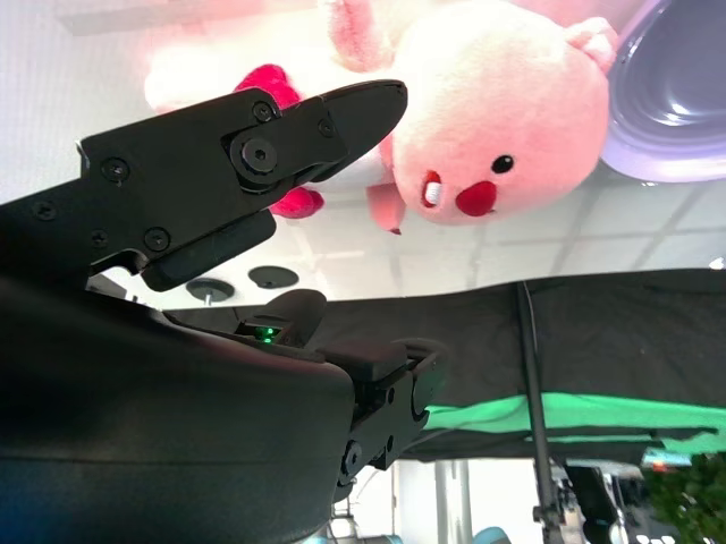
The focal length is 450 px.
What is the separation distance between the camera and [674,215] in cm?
40.4

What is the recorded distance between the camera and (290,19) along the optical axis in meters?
0.23

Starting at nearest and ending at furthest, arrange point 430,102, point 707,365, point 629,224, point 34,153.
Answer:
point 430,102
point 34,153
point 629,224
point 707,365

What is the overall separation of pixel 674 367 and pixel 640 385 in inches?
2.90

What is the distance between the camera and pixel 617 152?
0.942ft

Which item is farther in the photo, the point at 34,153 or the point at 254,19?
the point at 34,153

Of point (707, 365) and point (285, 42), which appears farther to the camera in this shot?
point (707, 365)

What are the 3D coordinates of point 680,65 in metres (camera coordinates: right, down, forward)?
(0.182, -0.122, 0.257)

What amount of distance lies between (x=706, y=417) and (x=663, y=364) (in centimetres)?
14.7

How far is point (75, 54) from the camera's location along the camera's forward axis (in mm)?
251

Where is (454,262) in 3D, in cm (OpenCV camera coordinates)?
(9.6, -1.4, 48.7)

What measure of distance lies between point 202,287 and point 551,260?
1.312 feet

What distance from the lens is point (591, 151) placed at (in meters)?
0.22

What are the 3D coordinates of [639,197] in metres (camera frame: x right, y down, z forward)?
(0.233, -0.066, 0.379)

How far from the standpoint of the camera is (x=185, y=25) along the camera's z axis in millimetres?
236

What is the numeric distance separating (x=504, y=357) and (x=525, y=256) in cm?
50.5

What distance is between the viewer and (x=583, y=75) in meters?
0.20

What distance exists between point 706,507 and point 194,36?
4.15m

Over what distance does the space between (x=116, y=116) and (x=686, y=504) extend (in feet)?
13.88

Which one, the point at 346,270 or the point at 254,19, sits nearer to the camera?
the point at 254,19

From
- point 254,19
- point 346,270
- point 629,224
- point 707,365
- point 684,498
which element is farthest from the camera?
point 684,498

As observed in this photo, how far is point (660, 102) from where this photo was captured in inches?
10.96

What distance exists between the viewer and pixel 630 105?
10.70 inches
